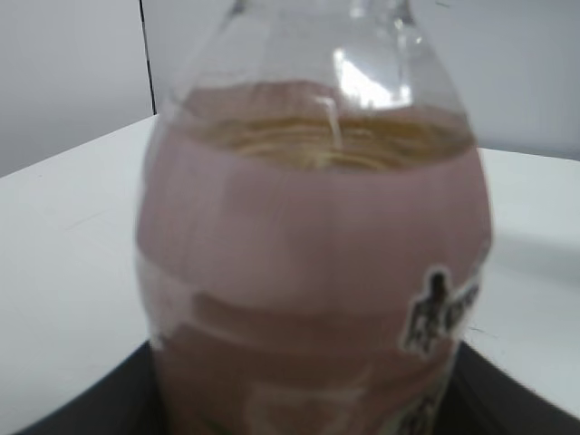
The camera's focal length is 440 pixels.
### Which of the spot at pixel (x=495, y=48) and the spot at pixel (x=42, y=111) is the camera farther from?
the spot at pixel (x=42, y=111)

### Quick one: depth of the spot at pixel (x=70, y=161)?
0.414 m

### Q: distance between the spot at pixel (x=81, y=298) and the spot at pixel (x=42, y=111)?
0.328 m

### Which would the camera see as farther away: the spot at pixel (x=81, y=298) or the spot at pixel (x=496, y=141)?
the spot at pixel (x=496, y=141)

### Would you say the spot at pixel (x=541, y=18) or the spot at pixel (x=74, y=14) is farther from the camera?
the spot at pixel (x=74, y=14)

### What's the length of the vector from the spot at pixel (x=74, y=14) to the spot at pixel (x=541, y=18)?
0.468 m

